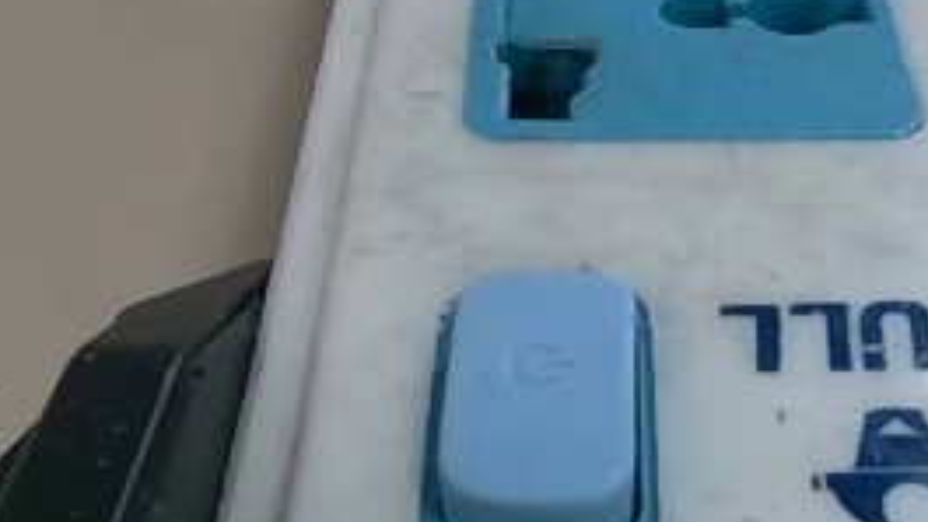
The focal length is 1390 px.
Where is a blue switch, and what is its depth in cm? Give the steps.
Pixel: (541, 422)
Edge pixels: (432, 416), (649, 416)
Apparent size = 649 - 432 = 217 px
Real size ~ 1.2 cm
Distance = focal length * real size / apparent size = 1390 * 1.2 / 217 = 7.7 cm
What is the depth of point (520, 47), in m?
0.108
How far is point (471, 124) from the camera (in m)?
0.099
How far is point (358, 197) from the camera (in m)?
0.093
